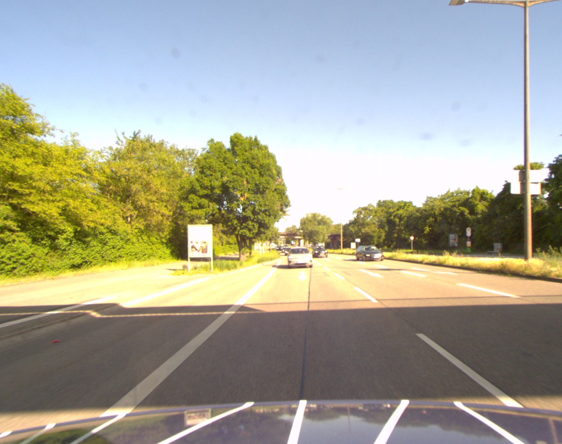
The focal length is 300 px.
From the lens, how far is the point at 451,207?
176 feet

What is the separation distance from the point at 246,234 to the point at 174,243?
9444 mm

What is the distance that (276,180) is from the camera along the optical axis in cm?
2852

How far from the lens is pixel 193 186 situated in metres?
27.3

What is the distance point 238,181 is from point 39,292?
1569 centimetres

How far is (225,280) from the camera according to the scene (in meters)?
16.0

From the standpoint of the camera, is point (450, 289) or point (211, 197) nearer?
point (450, 289)

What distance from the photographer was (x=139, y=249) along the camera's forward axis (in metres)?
24.8

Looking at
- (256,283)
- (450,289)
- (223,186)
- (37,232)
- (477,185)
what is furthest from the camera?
(477,185)

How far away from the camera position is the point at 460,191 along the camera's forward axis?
53.3 meters

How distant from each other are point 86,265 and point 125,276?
10.5 ft

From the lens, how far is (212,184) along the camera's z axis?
26441 mm

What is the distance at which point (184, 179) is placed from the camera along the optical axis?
27559mm

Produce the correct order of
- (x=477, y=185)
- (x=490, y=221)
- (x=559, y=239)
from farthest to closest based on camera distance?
(x=477, y=185)
(x=490, y=221)
(x=559, y=239)

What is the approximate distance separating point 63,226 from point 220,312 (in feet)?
45.0

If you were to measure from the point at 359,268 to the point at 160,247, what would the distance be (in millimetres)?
18894

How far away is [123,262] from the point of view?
2204 cm

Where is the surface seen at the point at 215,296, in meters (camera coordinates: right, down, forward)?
(-2.31, 2.68, 10.75)

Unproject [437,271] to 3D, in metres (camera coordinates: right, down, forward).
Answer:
(8.33, 2.63, 15.18)

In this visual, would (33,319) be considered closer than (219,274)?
Yes

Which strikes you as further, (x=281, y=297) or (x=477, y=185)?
(x=477, y=185)

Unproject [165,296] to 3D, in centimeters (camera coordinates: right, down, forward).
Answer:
(-413, 272, 1101)

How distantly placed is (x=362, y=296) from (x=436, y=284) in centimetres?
373
